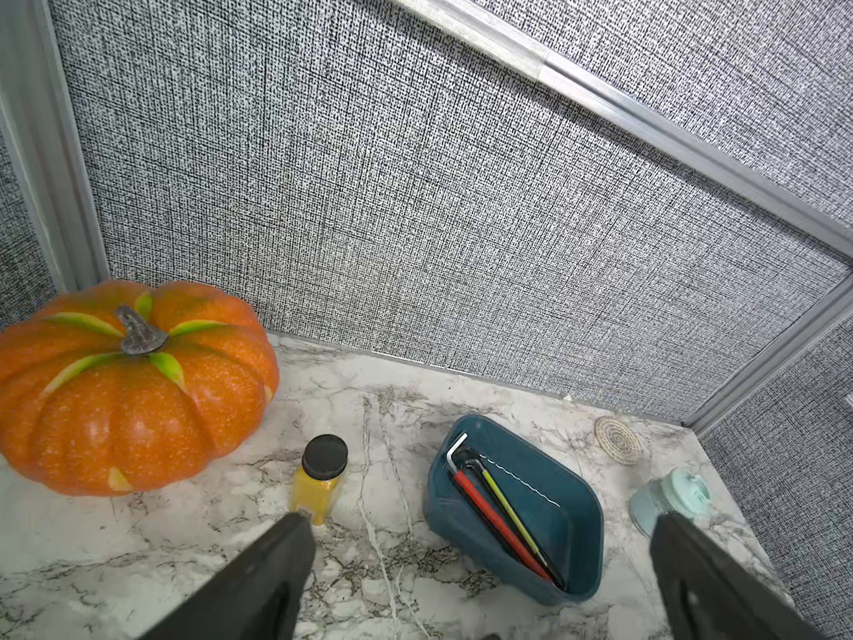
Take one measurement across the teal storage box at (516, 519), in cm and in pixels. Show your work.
Physical size ≈ 17.2 cm
Edges: (485, 567), (555, 461)
Apparent size = sqrt((555 - 485)^2 + (567 - 461)^2) = 127 px
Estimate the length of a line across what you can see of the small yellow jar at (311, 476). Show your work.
Physical size ≈ 4.5 cm
Edges: (295, 472), (339, 484)
Apparent size = sqrt((339 - 295)^2 + (484 - 472)^2) = 46 px
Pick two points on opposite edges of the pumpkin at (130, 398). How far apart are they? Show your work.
Physical size ≈ 21.1 cm
Edges: (94, 285), (159, 487)
Apparent size = sqrt((159 - 94)^2 + (487 - 285)^2) = 212 px
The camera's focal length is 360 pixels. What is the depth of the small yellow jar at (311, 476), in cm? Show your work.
Distance from the camera = focal length * physical size / apparent size = 360 * 4.5 / 46 = 35.2 cm
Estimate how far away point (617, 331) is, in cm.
70.1
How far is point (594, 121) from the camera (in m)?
0.480
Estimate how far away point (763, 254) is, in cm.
63.3
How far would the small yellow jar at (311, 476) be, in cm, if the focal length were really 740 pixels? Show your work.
Distance from the camera = focal length * physical size / apparent size = 740 * 4.5 / 46 = 72.4 cm
